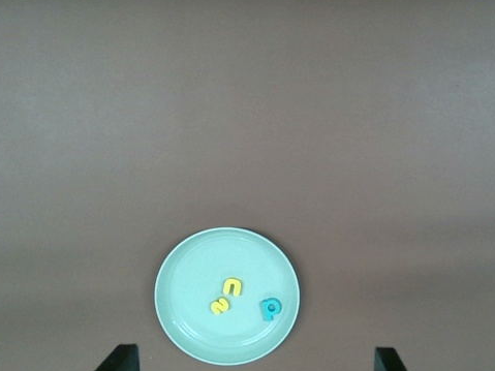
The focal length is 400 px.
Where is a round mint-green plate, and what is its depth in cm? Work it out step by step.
Pixel: (225, 322)
Edge pixels: (155, 296), (299, 296)
Size in the image = 299 - 155 = 144 px
Actual size: about 19.6 cm
Depth = focal length * actual size / size in the image = 400 * 19.6 / 144 = 54.4 cm
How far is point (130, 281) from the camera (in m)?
0.565
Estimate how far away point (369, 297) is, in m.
0.579
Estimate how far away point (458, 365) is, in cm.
59.8
